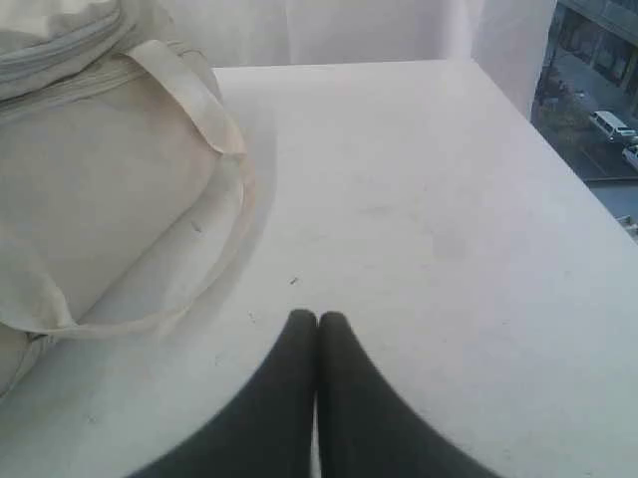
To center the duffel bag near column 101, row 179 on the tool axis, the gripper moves 0.14 m to the left and 0.02 m down.
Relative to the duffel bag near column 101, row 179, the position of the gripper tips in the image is lower.
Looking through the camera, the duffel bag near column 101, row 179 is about 0.34 m away.
